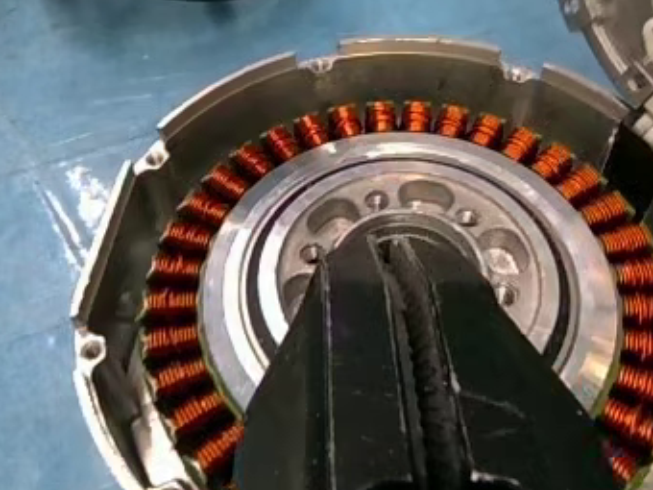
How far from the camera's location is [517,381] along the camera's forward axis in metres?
0.070

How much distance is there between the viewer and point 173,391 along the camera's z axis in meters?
0.107

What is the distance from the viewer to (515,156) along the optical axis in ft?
0.421

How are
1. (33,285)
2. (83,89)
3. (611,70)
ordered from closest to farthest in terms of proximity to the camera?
(611,70)
(33,285)
(83,89)

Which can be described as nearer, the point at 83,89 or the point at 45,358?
the point at 45,358

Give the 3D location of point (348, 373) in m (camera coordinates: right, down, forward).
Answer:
(0.002, 0.011, 0.068)

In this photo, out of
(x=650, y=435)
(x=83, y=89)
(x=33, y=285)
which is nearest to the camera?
(x=650, y=435)

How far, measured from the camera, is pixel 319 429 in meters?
0.063

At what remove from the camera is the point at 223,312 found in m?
0.112

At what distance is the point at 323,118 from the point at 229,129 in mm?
18

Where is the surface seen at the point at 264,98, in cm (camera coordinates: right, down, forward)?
(-1.1, -2.6, 13.3)

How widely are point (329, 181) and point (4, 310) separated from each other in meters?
0.073

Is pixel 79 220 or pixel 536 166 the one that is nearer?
pixel 536 166

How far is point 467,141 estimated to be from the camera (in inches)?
5.17

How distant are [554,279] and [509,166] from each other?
0.022 meters

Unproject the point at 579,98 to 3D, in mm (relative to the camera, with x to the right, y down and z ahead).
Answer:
(43, -25, 129)

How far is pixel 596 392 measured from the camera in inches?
4.12

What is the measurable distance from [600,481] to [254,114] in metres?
0.089

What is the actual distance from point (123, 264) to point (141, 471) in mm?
31

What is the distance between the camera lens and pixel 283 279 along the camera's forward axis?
0.115 metres

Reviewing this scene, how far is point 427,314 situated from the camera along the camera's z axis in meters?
0.077

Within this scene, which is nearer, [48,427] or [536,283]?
[536,283]

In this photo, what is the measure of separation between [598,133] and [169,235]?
73mm
